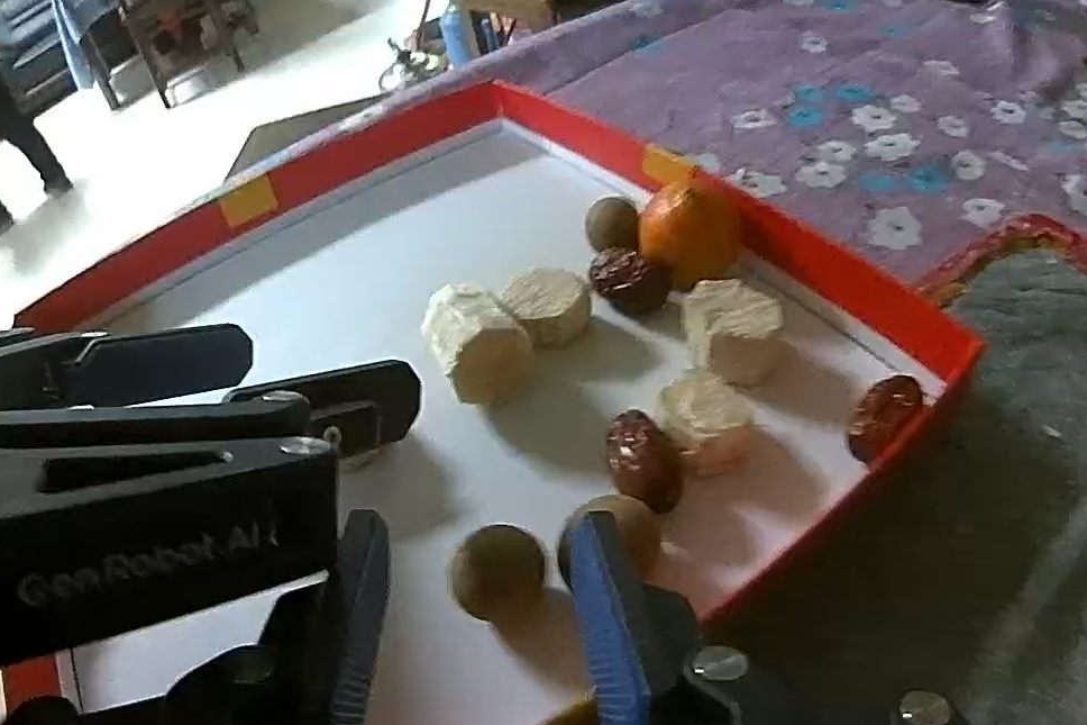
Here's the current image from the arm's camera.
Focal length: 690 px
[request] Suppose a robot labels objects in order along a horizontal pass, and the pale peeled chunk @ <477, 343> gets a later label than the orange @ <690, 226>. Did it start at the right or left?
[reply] right
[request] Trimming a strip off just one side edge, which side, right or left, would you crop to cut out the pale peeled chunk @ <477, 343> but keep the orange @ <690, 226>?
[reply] left
